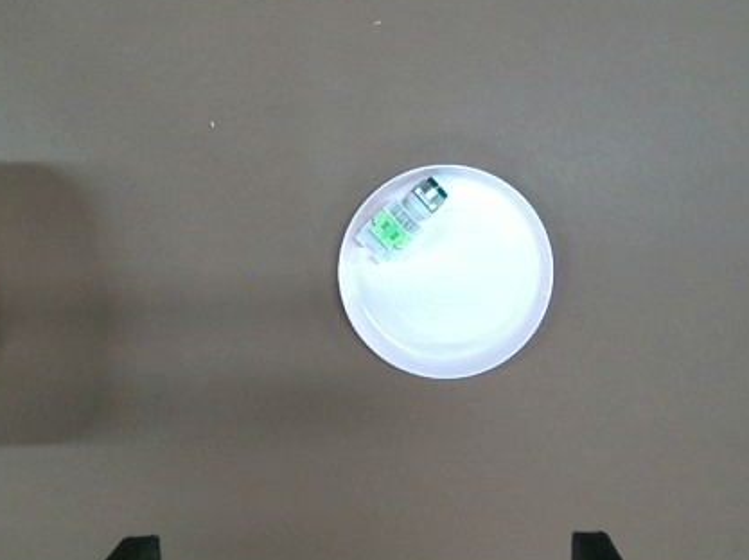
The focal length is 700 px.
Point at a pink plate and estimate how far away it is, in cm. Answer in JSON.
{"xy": [464, 300], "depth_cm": 61.4}
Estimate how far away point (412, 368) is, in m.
0.612
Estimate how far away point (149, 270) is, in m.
0.621
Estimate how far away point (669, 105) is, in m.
0.594
